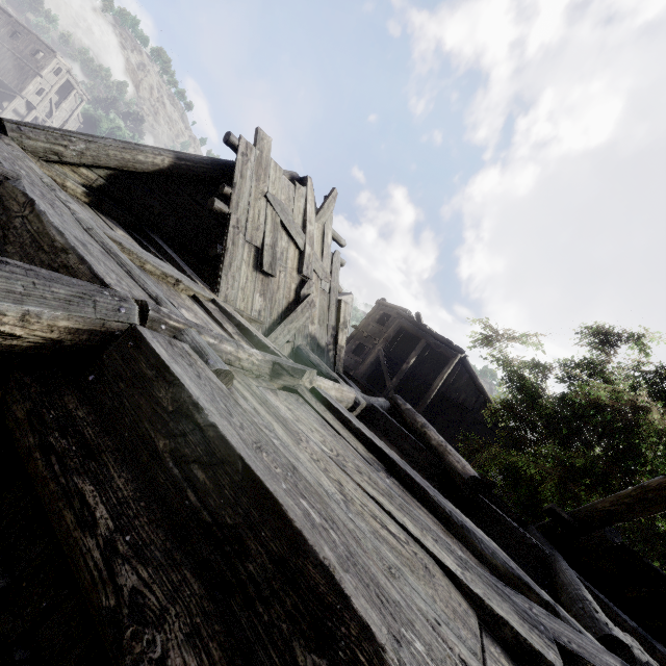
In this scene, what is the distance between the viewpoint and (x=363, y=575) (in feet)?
4.22

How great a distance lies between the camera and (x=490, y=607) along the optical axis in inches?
75.7

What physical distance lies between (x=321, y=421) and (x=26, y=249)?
8.60ft

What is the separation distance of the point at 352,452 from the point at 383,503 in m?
0.82

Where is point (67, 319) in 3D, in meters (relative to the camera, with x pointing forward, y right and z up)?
(1.57, -1.25, 0.06)

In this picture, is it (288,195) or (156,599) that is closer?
(156,599)

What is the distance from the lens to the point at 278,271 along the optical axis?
6.65m

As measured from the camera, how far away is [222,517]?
1295 mm

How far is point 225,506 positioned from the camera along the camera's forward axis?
1.31m

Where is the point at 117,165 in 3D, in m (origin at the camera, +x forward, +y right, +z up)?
(5.21, -3.38, 2.61)

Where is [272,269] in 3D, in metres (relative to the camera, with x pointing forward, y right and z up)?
(6.29, -1.15, 1.21)

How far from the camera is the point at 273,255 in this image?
638 cm

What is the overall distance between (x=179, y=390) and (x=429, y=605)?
160cm

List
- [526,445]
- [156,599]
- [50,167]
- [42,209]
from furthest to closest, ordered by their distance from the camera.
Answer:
[526,445] → [50,167] → [42,209] → [156,599]

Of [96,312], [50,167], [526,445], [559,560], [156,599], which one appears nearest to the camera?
[156,599]

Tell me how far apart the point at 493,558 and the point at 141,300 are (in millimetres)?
3545

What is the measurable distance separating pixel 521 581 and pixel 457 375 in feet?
70.5

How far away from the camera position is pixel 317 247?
798 cm

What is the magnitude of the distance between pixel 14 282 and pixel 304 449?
5.79 ft

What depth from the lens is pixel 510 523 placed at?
20.5 ft

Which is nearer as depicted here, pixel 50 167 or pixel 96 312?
pixel 96 312

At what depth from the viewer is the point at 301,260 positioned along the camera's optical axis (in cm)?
735

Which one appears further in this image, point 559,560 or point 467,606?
point 559,560
